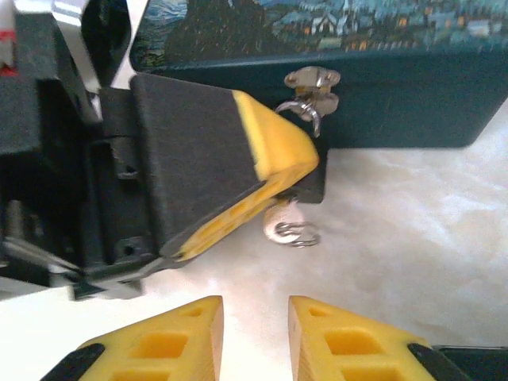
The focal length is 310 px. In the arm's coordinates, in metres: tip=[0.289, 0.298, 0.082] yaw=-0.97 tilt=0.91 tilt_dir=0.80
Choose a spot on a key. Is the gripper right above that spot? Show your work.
Key: pixel (279, 221)
Where the gripper would land: (291, 321)
Error right in the image: about 0.005 m, after correcting for the viewing angle (in raw pixels, the point is left of the landing spot)
Error up in the image: about 0.035 m
Image right, in the arm's axes = (cos(yaw), sin(yaw)) = (cos(-0.97), sin(-0.97)) = (0.565, -0.825)
Image up, in the arm's axes = (-sin(yaw), cos(yaw)) = (0.825, 0.565)
Move = error right * image right + error up * image up = 0.005 * (0.565, -0.825) + 0.035 * (0.825, 0.565) = (0.032, 0.016) m
Target = tip + move = (0.289, 0.298) + (0.032, 0.016) = (0.321, 0.314) m
Length of the move = sqrt(0.032^2 + 0.016^2) = 0.036 m
Lined up (within 0.02 m)? 0.036 >= 0.02, so no
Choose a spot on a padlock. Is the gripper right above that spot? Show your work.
Padlock: pixel (315, 185)
Where the gripper would land: (291, 321)
Error right in the image: about 0.020 m
Error up in the image: about 0.049 m
Image right, in the arm's axes = (cos(yaw), sin(yaw)) = (cos(-0.97), sin(-0.97)) = (0.565, -0.825)
Image up, in the arm's axes = (-sin(yaw), cos(yaw)) = (0.825, 0.565)
Move = error right * image right + error up * image up = 0.020 * (0.565, -0.825) + 0.049 * (0.825, 0.565) = (0.052, 0.011) m
Target = tip + move = (0.289, 0.298) + (0.052, 0.011) = (0.341, 0.309) m
Length of the move = sqrt(0.052^2 + 0.011^2) = 0.053 m
Lined up (within 0.02 m)? 0.053 >= 0.02, so no
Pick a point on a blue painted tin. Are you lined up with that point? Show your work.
Blue painted tin: pixel (397, 95)
Where the gripper would land: (291, 321)
Error right in the image: about 0.058 m
Error up in the image: about 0.084 m
Image right, in the arm's axes = (cos(yaw), sin(yaw)) = (cos(-0.97), sin(-0.97)) = (0.565, -0.825)
Image up, in the arm's axes = (-sin(yaw), cos(yaw)) = (0.825, 0.565)
Move = error right * image right + error up * image up = 0.058 * (0.565, -0.825) + 0.084 * (0.825, 0.565) = (0.102, 0.000) m
Target = tip + move = (0.289, 0.298) + (0.102, 0.000) = (0.391, 0.298) m
Length of the move = sqrt(0.102^2 + 0.000^2) = 0.102 m
Lined up (within 0.02 m)? 0.102 >= 0.02, so no
